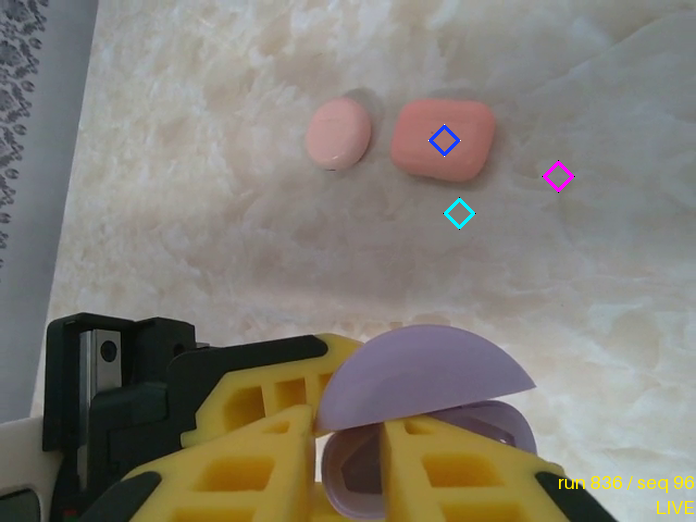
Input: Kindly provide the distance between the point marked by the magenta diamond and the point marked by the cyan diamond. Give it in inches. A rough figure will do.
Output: 2
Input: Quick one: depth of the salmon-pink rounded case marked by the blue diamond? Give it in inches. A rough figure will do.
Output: 9
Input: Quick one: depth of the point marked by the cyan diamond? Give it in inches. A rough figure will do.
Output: 10
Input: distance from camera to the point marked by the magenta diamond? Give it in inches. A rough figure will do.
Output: 9
